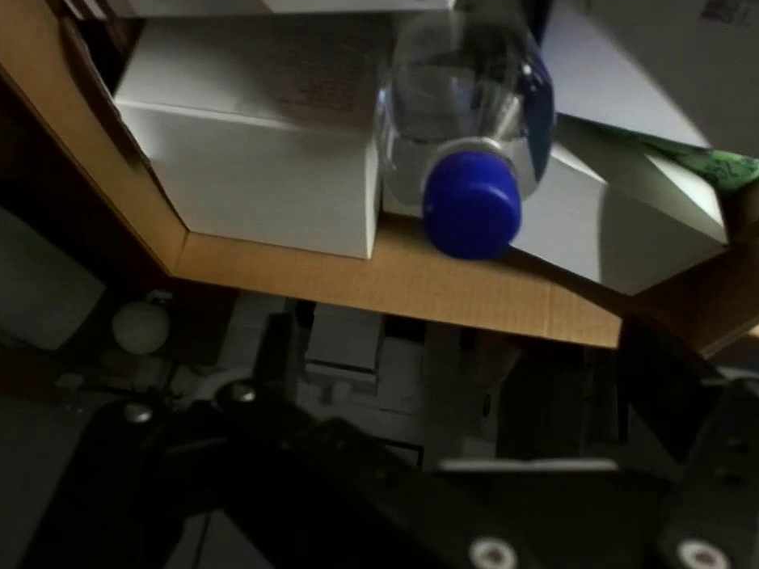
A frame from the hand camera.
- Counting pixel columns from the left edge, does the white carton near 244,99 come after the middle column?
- No
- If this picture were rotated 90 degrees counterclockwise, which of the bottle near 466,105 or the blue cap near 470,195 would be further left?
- The bottle
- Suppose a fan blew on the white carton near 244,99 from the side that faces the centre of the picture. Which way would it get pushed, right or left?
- Left
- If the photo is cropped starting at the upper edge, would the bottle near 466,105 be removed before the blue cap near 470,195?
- Yes
